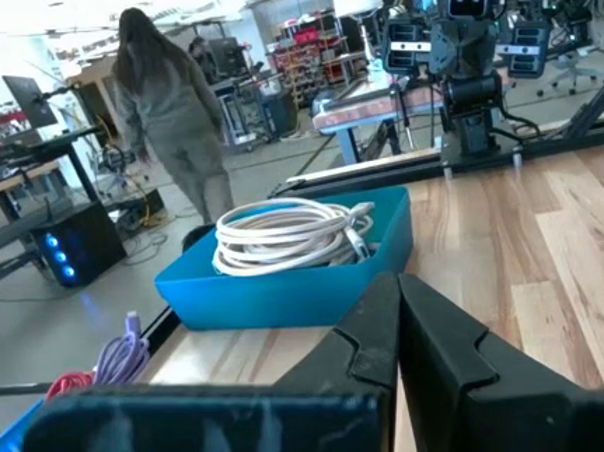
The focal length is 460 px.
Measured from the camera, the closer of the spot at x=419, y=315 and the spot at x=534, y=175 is the spot at x=419, y=315.
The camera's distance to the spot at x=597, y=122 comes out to 25.7 inches.
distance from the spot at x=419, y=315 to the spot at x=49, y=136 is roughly 168.2 inches
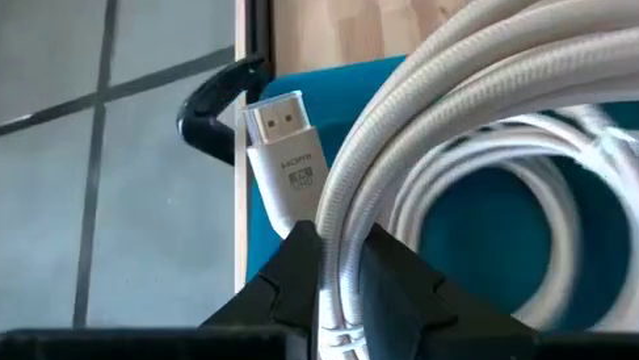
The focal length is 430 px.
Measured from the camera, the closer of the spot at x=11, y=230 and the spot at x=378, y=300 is the spot at x=378, y=300.
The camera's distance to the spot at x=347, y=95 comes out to 10.6 inches.
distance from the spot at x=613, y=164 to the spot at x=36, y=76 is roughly 98.4 inches
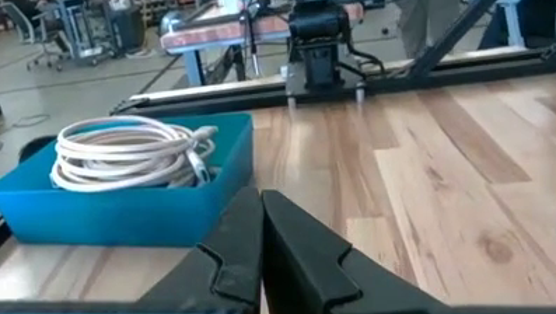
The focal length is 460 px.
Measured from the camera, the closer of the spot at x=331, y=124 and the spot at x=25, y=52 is the spot at x=331, y=124.
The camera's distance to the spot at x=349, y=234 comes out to 16.1 inches.
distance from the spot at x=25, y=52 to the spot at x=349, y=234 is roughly 217.3 inches
